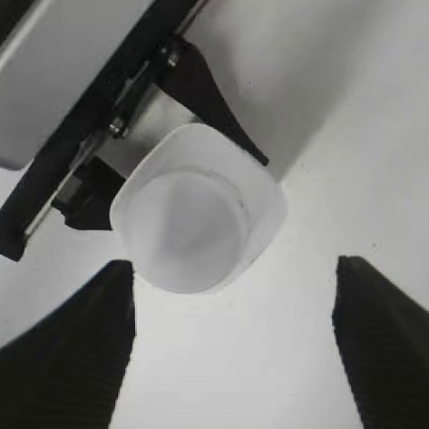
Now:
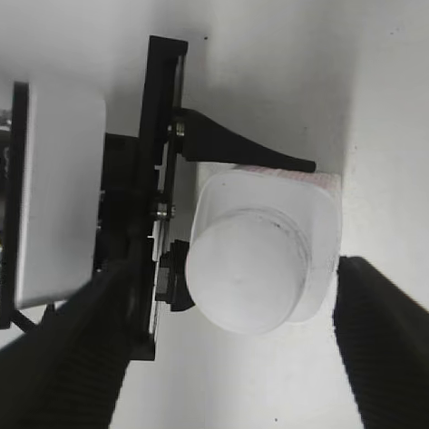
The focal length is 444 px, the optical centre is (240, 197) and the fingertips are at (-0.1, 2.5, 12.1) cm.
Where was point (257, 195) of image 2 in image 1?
[225, 164]
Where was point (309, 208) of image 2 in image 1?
[266, 200]
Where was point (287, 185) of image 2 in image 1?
[256, 170]
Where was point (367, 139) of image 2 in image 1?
[316, 165]
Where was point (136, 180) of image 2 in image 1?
[107, 79]
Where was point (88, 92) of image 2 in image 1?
out of view
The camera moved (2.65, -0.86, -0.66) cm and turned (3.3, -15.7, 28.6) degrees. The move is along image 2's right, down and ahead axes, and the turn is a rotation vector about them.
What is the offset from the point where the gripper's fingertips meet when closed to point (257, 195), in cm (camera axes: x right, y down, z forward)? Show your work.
In image 1: (225, 164)
Lens distortion: small
Without the rotation = (225, 164) rotated by (-3.3, 15.7, -28.6) degrees = (335, 169)
Disparity in x = 335 - 257 = 78 px
Pixels from centre = 335 - 240 = 95 px
Depth = (focal length * move right - pixels from centre * move ahead) / disparity = (444 * 2.65 - 95 * (-0.66)) / 78 = (1176.6 - (-62.7)) / 78 = 1239.3 / 78 = 15.9 cm
Right of the camera = (x - centre x) * depth / focal length = (257 - 240) * 15.9 / 444 = 0.6 cm
Down from the camera = (y - centre y) * depth / focal length = (195 - 197) * 15.9 / 444 = -0.1 cm
Offset = (right, down, depth) - fingertips = (0.6, -0.1, 15.9) - (-0.1, 2.5, 12.1) = (0.7, -2.6, 3.8) cm
Would closing now pinch that exact spot? no
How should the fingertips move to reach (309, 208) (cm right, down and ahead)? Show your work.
In image 1: (266, 200)
Lens distortion: small
Without the rotation = (266, 200) rotated by (-3.3, 15.7, -28.6) degrees = (393, 181)
Disparity in x = 393 - 309 = 84 px
Pixels from centre = 393 - 240 = 153 px
Depth = (focal length * move right - pixels from centre * move ahead) / disparity = (444 * 2.65 - 153 * (-0.66)) / 84 = (1176.6 - (-100.98)) / 84 = 1277.58 / 84 = 15.2 cm
Right of the camera = (x - centre x) * depth / focal length = (309 - 240) * 15.2 / 444 = 2.4 cm
Down from the camera = (y - centre y) * depth / focal length = (208 - 197) * 15.2 / 444 = 0.4 cm
Offset = (right, down, depth) - fingertips = (2.4, 0.4, 15.2) - (-0.1, 2.5, 12.1) = (2.5, -2.1, 3.1) cm
Would closing now pinch that exact spot? no
